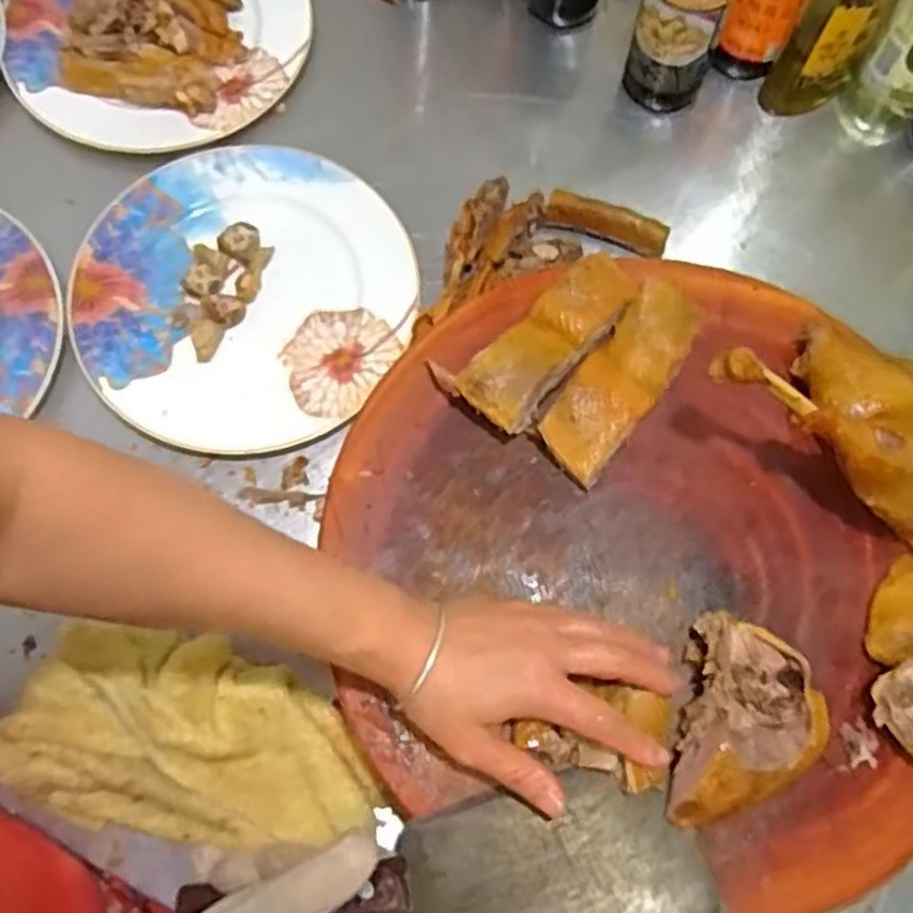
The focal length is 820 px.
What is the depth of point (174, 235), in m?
0.614
